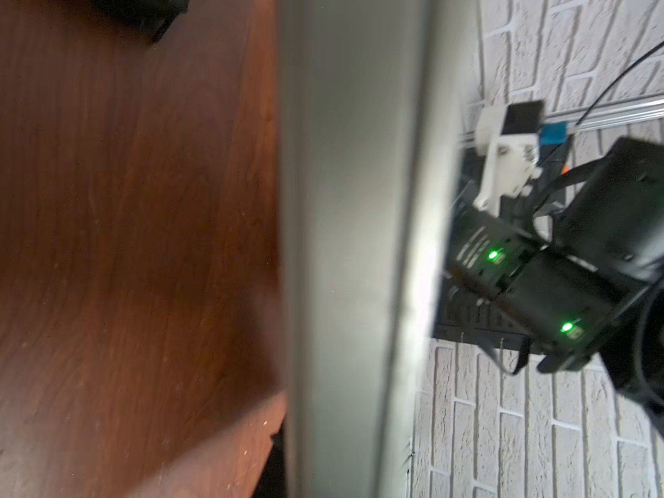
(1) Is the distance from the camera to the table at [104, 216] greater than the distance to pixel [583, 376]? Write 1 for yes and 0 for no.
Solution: 0
